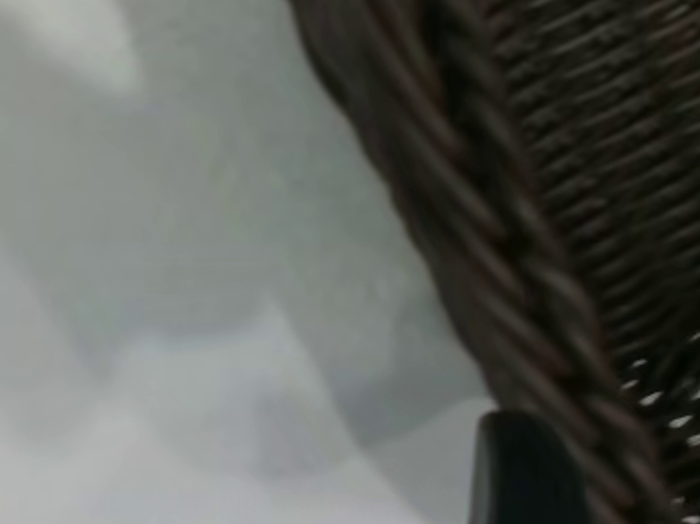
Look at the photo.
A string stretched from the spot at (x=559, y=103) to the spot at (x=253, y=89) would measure 0.072 m.
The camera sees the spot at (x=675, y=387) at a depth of 0.302 m.
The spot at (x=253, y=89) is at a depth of 0.249 m.
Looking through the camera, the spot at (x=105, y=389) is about 0.250 m away.
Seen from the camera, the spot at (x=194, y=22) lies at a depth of 0.240 m.
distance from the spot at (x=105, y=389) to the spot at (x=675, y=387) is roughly 0.140 m
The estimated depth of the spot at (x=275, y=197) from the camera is 0.257 m.
